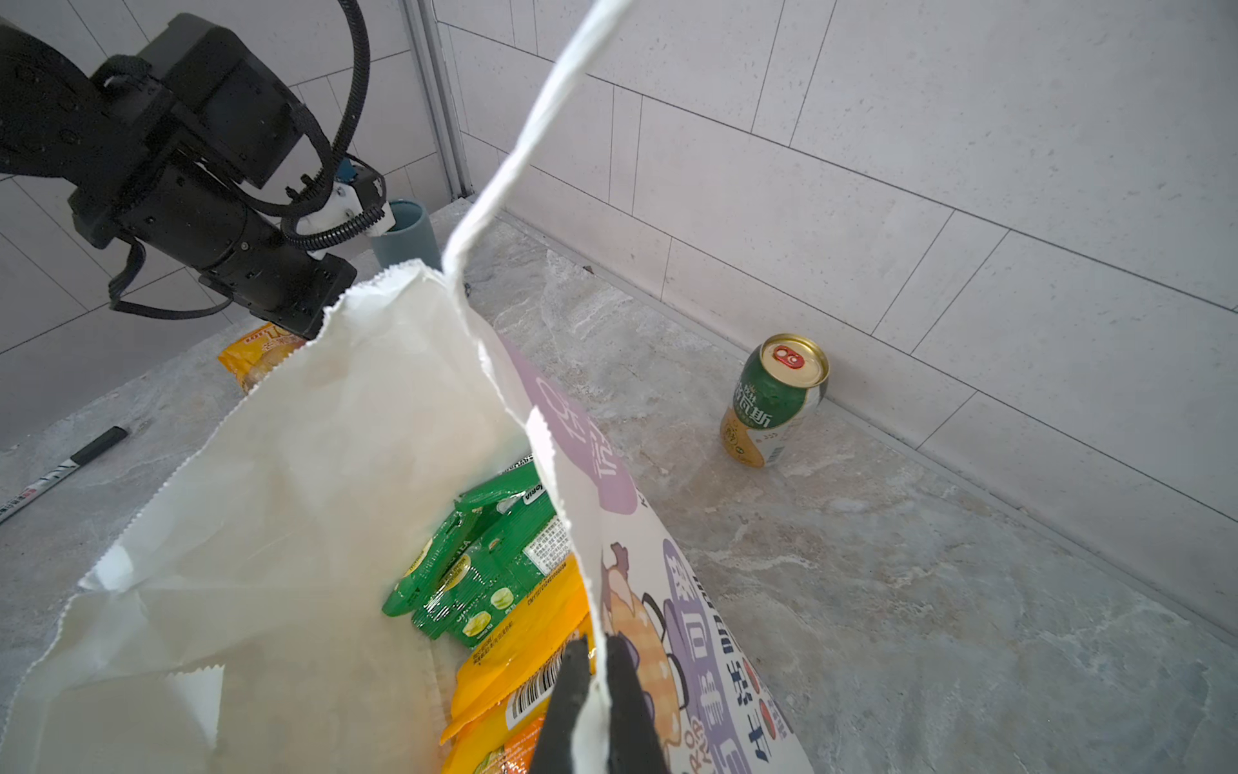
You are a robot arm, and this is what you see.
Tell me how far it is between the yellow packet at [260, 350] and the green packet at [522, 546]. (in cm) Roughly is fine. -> 35 cm
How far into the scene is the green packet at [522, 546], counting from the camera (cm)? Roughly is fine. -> 33 cm
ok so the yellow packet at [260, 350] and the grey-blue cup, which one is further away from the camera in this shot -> The grey-blue cup
